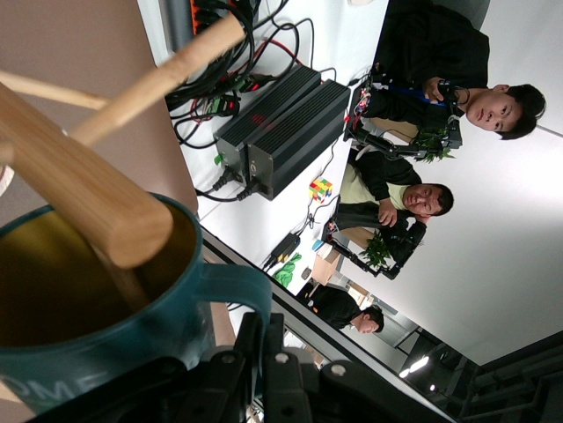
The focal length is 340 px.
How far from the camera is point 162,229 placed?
0.389 feet

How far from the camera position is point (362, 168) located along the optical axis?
190.7cm

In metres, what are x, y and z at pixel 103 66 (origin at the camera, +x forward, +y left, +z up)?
(0.366, 0.196, 0.161)

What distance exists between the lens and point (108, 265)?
0.397ft

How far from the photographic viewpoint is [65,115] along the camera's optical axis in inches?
14.22

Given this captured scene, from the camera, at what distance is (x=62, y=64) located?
33.3 cm

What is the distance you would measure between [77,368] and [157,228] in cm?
4.7

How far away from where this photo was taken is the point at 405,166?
6.506ft

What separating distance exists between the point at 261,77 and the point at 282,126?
0.091 metres

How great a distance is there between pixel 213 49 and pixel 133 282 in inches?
3.81

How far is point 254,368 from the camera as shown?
13.1 centimetres

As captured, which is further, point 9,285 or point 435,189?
point 435,189

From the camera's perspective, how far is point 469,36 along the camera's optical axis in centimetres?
148.9

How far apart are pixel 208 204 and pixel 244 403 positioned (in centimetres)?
60.4

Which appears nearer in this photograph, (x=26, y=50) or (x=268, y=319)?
(x=268, y=319)

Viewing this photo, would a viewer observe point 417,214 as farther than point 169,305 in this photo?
Yes

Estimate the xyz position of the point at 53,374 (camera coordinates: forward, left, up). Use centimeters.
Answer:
(9.8, 6.7, -4.6)

